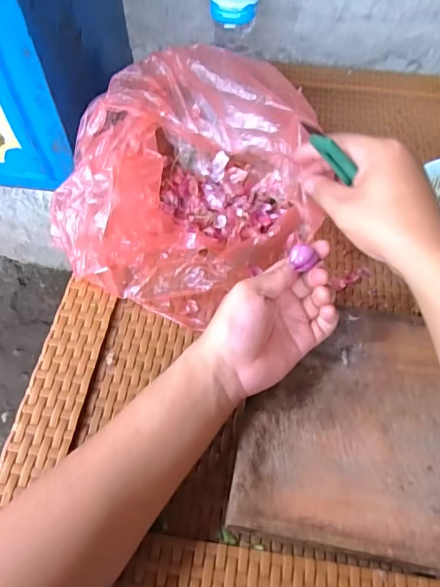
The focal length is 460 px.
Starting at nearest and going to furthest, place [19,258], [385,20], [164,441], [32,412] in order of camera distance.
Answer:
1. [164,441]
2. [32,412]
3. [385,20]
4. [19,258]

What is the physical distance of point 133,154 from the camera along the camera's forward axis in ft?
1.797

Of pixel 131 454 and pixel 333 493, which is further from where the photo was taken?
pixel 333 493

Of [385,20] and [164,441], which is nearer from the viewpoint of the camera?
[164,441]

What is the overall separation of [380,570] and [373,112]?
63.6 cm

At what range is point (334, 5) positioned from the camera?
2.419ft

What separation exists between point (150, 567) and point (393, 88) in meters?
0.774

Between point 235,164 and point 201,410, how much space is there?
0.351 m

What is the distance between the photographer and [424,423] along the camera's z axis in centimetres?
42.4

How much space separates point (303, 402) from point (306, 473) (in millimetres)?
62

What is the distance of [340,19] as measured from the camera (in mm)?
752

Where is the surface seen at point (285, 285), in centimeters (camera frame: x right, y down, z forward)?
(6.0, -0.7, 42.0)

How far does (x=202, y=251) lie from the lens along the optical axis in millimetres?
500

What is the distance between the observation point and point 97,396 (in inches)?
17.95

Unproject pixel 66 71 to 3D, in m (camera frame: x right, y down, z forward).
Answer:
(-0.195, -0.282, 0.590)

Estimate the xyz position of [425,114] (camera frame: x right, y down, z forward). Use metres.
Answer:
(0.323, -0.282, 0.730)

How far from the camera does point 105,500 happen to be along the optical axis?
1.081 feet

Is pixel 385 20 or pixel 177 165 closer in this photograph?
pixel 177 165

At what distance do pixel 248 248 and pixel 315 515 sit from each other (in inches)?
10.69

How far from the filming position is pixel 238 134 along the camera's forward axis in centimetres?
55.7

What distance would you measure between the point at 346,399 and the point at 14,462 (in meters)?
0.306

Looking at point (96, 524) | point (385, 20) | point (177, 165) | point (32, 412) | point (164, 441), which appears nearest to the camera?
point (96, 524)

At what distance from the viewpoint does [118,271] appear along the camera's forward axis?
1.629 feet
